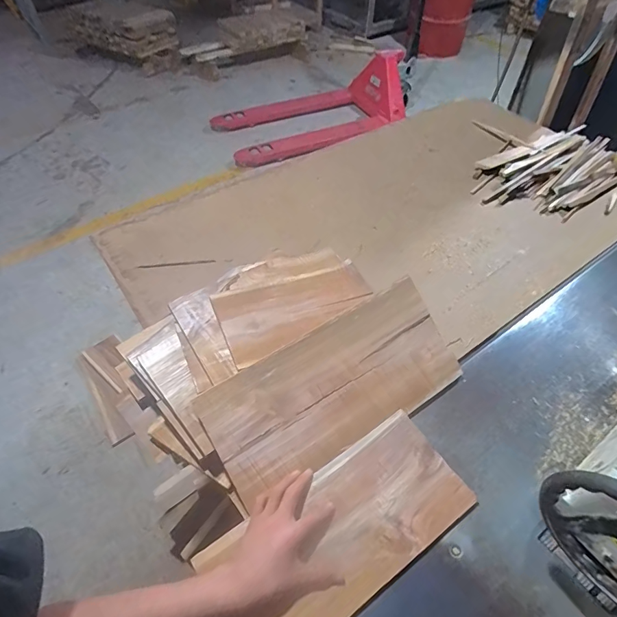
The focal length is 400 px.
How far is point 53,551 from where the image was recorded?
1217 millimetres

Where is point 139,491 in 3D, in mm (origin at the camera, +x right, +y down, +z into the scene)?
(-595, 644, 1400)

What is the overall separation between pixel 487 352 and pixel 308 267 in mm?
397

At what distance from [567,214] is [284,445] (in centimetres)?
99.3

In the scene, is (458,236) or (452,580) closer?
(452,580)

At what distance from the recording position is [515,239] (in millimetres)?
1026

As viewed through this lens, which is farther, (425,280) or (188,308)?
(425,280)

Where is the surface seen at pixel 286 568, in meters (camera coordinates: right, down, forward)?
(-0.029, 0.334, 0.509)

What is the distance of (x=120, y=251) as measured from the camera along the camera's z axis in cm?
97.5

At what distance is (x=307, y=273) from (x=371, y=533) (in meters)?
0.45

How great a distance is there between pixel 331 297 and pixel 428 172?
0.69 meters

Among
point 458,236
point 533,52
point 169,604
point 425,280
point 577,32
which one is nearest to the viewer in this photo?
point 169,604

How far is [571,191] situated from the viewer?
1120 millimetres

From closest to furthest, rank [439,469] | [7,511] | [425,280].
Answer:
[439,469] < [425,280] < [7,511]

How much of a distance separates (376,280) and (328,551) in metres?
0.56

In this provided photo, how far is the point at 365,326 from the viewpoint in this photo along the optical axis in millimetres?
696

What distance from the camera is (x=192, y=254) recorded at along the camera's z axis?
976 millimetres

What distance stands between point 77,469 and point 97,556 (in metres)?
0.32

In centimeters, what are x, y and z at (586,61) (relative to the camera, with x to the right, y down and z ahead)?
(109.1, -97.0, 155.9)

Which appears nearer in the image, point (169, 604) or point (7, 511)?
point (169, 604)

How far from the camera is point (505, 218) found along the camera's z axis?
3.521 feet

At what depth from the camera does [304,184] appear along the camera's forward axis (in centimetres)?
114.9

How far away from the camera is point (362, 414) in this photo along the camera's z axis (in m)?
0.67
